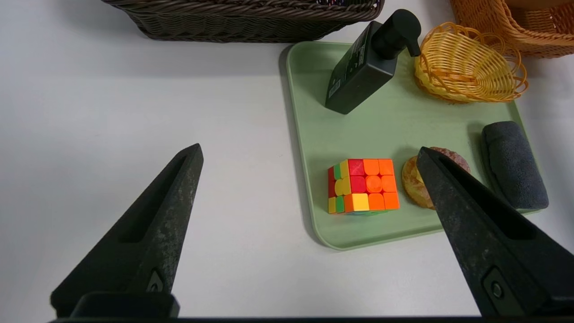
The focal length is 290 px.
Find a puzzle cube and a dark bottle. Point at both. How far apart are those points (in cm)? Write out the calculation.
Puzzle cube: pixel (365, 185), depth ~ 29.9 cm
Dark bottle: pixel (361, 74), depth ~ 29.4 cm
Gap across the image ~ 11.4 cm
Depth gap = 29.9 - 29.4 = 0.5 cm
Distance = sqrt(gap across the image**2 + depth gap**2) = sqrt(11.4**2 + 0.5**2) = 11.4 cm
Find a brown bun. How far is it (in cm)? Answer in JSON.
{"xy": [412, 181], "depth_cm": 35.4}
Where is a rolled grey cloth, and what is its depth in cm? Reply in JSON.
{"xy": [513, 164], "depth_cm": 38.4}
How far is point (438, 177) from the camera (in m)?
0.106
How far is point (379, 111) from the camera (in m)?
0.398
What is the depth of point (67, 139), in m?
0.288
